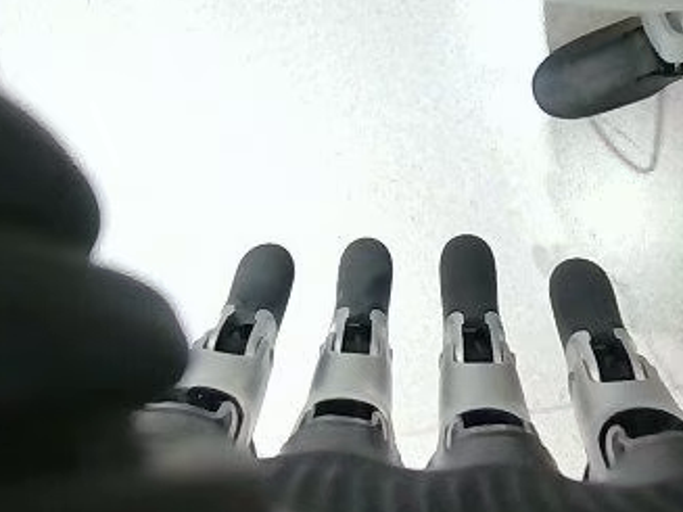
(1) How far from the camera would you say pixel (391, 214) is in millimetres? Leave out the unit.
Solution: 603
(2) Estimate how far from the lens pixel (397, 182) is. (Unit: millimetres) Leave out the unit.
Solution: 596
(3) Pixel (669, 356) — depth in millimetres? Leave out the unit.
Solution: 528
